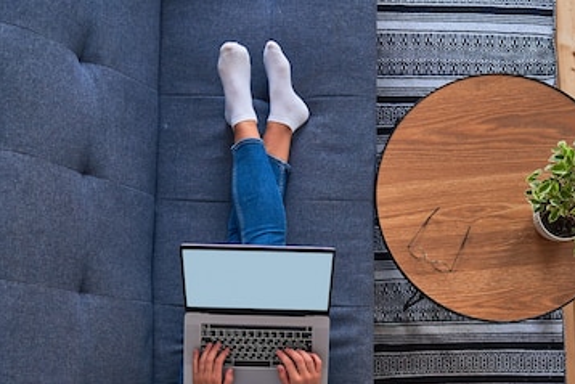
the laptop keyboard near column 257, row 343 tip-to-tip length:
0.27 m
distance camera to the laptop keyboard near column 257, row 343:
2.41 m
